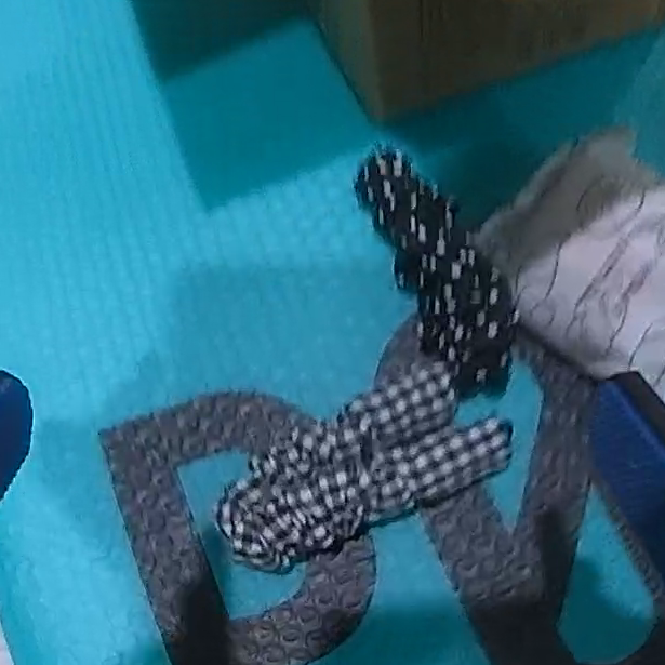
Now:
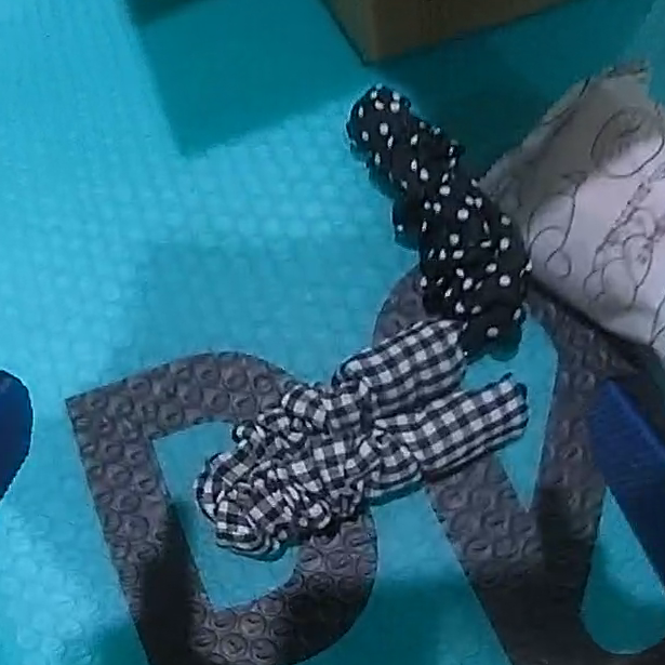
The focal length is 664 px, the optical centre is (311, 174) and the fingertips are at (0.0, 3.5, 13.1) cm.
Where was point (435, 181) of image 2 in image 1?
[432, 238]
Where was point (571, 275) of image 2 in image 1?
[554, 323]
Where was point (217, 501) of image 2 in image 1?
[234, 522]
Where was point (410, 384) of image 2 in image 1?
[406, 421]
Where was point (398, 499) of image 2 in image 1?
[395, 522]
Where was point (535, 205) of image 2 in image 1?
[523, 260]
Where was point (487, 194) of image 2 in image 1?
[479, 248]
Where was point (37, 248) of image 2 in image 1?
[71, 293]
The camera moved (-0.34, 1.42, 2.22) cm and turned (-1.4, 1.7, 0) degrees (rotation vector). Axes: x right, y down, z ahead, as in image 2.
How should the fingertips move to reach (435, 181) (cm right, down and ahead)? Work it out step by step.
Same point in image 1: (432, 238)
Lens distortion: small
Corrected for the turn = (432, 238) rotated by (1.4, -1.7, 0) degrees = (412, 221)
Shift in y = 221 - 181 = 40 px
Pixels from centre = 221 - 174 = 47 px
Depth = (focal length × move down - pixels from centre × move ahead) / shift = (664 × 1.42 - 47 × 2.22) / 40 = (942.88 - 104.34) / 40 = 838.54 / 40 = 21.0 cm
Right of the camera = (x - centre x) × depth / focal length = (435 - 311) × 21.0 / 664 = 3.9 cm
Down from the camera = (y - centre y) × depth / focal length = (181 - 174) × 21.0 / 664 = 0.2 cm
Offset = (right, down, depth) - fingertips = (3.9, 0.2, 21.0) - (0.0, 3.5, 13.1) = (3.9, -3.3, 7.9) cm
Would closing now pinch that exact spot? no
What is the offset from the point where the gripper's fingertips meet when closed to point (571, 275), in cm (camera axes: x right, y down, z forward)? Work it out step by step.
Same point in image 1: (554, 323)
Lens distortion: large, but it mostly cancels out here
Corrected for the turn = (554, 323) rotated by (1.4, -1.7, 0) degrees = (531, 305)
Shift in x = 531 - 571 = -40 px
Pixels from centre = 531 - 311 = 220 px
Depth = (focal length × move right - pixels from centre × move ahead) / shift = (664 × (-0.34) - 220 × 2.22) / (-40) = (-225.76 - 488.4) / (-40) = -714.16 / (-40) = 17.9 cm
Right of the camera ≈ 7.5 cm
Down from the camera ≈ 2.9 cm
Offset = (right, down, depth) - fingertips = (7.5, 2.9, 17.9) - (0.0, 3.5, 13.1) = (7.5, -0.6, 4.8) cm
Would closing now pinch that exact spot? no
